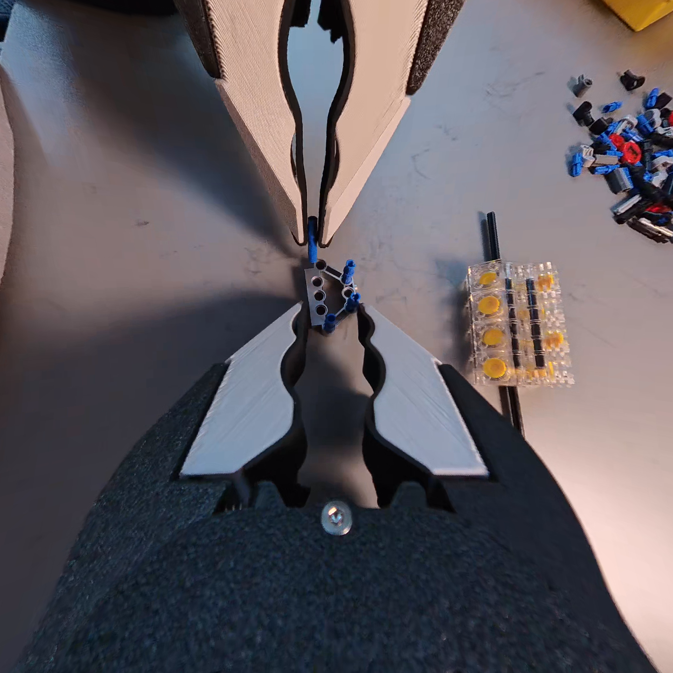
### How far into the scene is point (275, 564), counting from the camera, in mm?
46 mm.

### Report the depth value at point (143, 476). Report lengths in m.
0.062 m.

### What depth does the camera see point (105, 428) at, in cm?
13.3 cm.

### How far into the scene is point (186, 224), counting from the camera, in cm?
16.0 cm.

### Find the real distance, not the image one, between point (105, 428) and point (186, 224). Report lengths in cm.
11.3 cm.

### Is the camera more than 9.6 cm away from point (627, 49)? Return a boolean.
True

